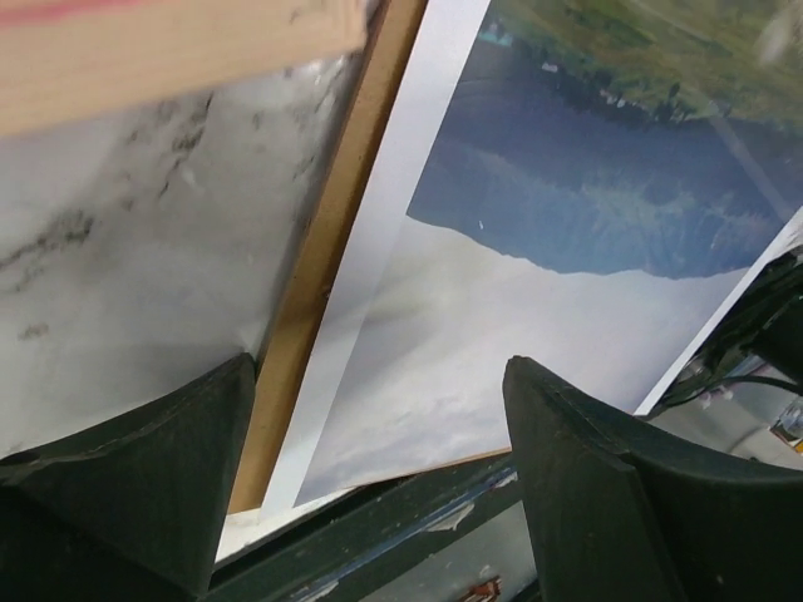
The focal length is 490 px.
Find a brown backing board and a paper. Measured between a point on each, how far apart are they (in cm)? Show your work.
Brown backing board: pixel (303, 306), depth: about 14.2 cm
Paper: pixel (606, 193), depth: about 18.0 cm
Offset across the image: about 11.2 cm
Depth offset = 18.0 - 14.2 = 3.8 cm
Total distance = sqrt(offset across the image^2 + depth offset^2) = sqrt(11.2^2 + 3.8^2) = 11.8 cm
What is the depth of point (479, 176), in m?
0.14
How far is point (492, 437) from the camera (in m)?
0.26
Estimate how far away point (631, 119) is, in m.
0.16
